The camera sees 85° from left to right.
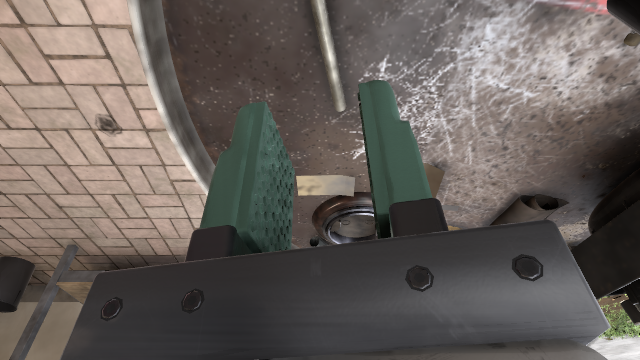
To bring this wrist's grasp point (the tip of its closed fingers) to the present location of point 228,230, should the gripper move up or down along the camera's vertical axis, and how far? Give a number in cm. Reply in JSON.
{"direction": "down", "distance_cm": 3.0}

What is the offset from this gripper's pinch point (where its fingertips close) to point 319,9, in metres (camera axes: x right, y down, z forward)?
(-0.001, -0.060, 0.028)

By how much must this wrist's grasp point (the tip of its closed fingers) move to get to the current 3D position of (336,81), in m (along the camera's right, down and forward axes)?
(0.008, -0.036, 0.058)

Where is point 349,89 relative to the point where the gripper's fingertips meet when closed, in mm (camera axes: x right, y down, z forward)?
(16, -34, 70)

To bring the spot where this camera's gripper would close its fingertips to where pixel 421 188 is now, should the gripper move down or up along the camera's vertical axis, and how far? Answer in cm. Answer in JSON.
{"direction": "down", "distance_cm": 2.0}

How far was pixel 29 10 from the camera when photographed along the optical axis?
3.307 feet

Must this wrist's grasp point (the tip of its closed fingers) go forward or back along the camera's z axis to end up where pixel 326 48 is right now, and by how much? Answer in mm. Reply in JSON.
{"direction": "forward", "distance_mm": 43}

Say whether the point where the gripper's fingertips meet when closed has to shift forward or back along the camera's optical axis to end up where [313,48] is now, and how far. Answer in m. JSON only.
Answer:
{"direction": "forward", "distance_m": 0.050}

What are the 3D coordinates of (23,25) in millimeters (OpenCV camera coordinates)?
(-892, -465, 1045)

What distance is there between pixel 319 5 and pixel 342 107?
0.195 feet

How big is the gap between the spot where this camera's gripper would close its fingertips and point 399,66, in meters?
0.085

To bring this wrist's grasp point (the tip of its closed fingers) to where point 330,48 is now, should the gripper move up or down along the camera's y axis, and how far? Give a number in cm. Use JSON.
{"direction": "up", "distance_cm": 4.8}

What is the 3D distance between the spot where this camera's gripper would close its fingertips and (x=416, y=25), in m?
0.086

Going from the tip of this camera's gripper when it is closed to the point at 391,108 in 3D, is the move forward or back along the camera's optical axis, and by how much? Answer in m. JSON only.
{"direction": "back", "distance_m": 0.028}

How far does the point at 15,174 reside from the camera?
1563 mm

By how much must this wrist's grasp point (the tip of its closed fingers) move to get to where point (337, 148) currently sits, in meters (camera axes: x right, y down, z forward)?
(0.011, -0.004, 0.107)

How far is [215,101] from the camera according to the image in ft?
0.676

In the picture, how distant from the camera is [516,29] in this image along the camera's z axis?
17.4 centimetres
